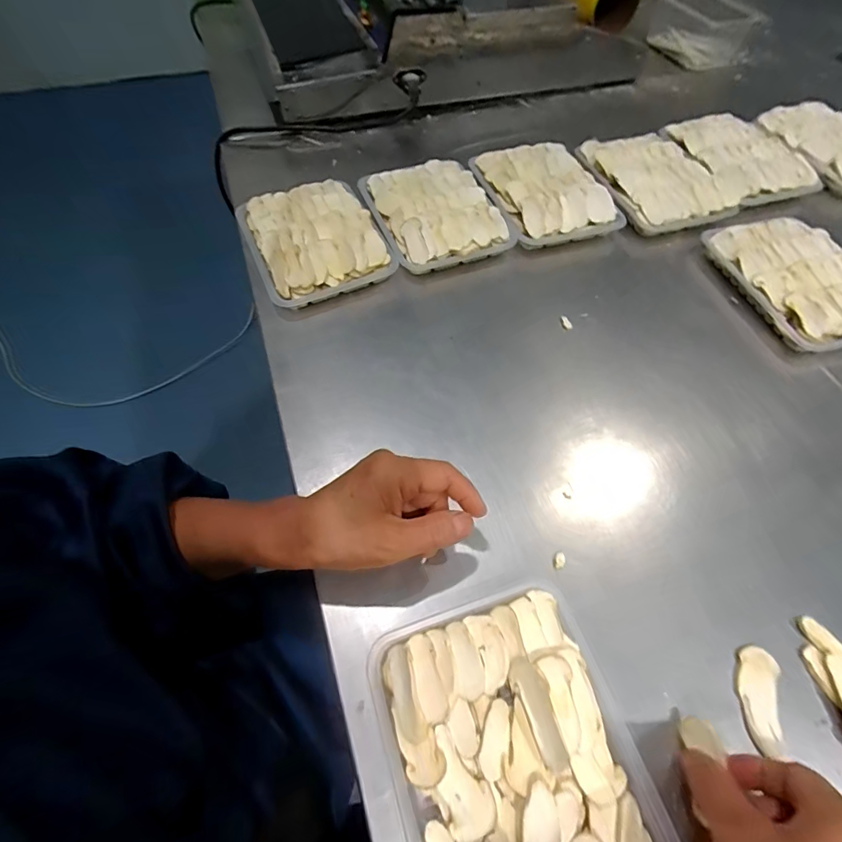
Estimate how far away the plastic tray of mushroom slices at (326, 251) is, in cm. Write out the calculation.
Endpoints: (254, 261), (373, 220)
Real span ~ 13.9 cm
Apparent span = sqrt((373 - 254)**2 + (261 - 220)**2) = 126 px
Focal length ~ 440 px
Depth = focal length * real span / apparent span = 440 * 13.9 / 126 = 48.5 cm
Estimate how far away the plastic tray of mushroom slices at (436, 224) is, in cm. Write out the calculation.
Endpoints: (359, 182), (515, 243)
Real span ~ 19.6 cm
Apparent span = sqrt((515 - 359)**2 + (243 - 182)**2) = 168 px
Depth = focal length * real span / apparent span = 440 * 19.6 / 168 = 51.3 cm
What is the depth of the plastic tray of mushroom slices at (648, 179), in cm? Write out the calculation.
Endpoints: (576, 150), (738, 212)
Real span ~ 22.0 cm
Apparent span = sqrt((738 - 576)**2 + (212 - 150)**2) = 173 px
Depth = focal length * real span / apparent span = 440 * 22.0 / 173 = 56.0 cm
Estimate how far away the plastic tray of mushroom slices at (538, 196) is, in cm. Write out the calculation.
Endpoints: (469, 162), (625, 224)
Real span ~ 20.4 cm
Apparent span = sqrt((625 - 469)**2 + (224 - 162)**2) = 168 px
Depth = focal length * real span / apparent span = 440 * 20.4 / 168 = 53.4 cm
